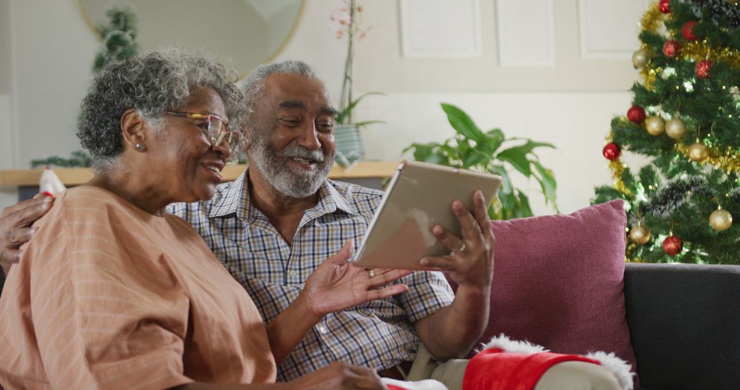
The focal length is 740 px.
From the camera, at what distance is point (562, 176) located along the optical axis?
409 centimetres

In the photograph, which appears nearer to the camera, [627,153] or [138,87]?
[138,87]

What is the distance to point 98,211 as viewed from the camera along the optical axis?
3.79 feet

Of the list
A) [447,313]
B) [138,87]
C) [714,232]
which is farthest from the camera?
[714,232]

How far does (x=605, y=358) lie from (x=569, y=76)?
2807 millimetres

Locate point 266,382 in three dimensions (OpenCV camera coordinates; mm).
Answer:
(-192, 347, 1372)

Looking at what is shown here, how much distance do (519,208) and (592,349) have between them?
156 cm

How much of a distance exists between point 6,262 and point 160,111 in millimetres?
393

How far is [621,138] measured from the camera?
2.80 m

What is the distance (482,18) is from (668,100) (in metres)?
1.44

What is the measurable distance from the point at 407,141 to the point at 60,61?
1.71 meters

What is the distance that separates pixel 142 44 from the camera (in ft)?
11.3

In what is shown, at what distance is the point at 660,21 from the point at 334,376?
2.37 m

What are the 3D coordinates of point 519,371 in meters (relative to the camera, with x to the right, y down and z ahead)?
(0.28, 0.33, 1.39)

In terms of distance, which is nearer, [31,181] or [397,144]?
[31,181]

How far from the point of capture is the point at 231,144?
56.6 inches

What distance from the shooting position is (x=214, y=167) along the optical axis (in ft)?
4.54

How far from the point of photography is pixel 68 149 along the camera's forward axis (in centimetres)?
342

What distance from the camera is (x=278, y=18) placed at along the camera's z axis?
3.62 metres

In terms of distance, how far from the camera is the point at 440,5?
3.84 metres

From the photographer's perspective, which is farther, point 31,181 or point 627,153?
point 627,153

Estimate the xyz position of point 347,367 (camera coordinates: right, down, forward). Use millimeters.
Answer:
(-34, 255, 1092)

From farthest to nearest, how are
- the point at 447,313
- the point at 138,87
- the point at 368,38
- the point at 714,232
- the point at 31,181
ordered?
the point at 368,38
the point at 31,181
the point at 714,232
the point at 447,313
the point at 138,87
